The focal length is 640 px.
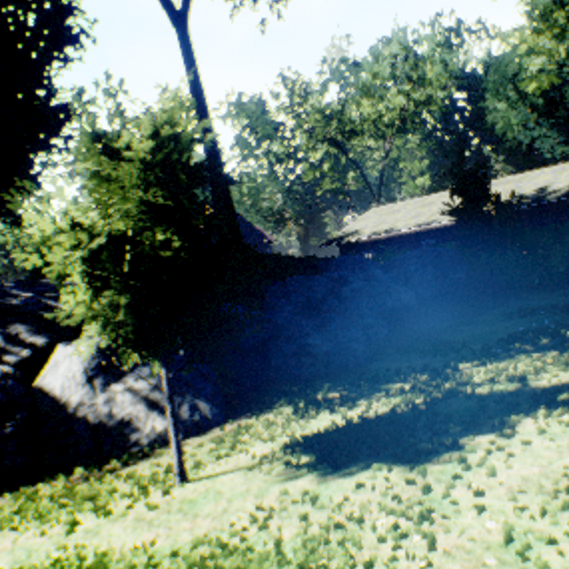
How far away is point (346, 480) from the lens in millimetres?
7242

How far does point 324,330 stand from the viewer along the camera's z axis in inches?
601

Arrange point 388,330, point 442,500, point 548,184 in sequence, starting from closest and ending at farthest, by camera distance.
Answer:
1. point 442,500
2. point 388,330
3. point 548,184

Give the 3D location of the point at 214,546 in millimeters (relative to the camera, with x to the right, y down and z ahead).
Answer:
(-554, 2345, 6266)

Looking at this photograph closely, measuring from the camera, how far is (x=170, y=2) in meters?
21.9

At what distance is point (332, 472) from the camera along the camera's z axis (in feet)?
25.0

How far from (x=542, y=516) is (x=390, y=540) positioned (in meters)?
1.29

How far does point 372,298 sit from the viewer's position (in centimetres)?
2023

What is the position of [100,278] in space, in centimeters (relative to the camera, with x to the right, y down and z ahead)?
(-194, -11, 758)

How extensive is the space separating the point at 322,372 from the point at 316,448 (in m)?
5.58

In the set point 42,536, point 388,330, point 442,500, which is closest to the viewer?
point 442,500

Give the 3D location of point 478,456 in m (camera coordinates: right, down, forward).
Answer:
(2.18, 1.88, 6.97)

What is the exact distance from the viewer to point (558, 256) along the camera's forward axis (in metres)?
23.5

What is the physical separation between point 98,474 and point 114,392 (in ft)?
4.83

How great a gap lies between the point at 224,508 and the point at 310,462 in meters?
1.32

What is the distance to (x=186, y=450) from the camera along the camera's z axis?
33.5 ft

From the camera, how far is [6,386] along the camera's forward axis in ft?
34.5

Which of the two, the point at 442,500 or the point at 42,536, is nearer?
the point at 442,500

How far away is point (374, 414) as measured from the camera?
982 cm

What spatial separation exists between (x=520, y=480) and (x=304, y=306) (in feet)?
32.5

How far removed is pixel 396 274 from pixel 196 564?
55.2 feet

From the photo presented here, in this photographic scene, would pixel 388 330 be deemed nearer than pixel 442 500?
No
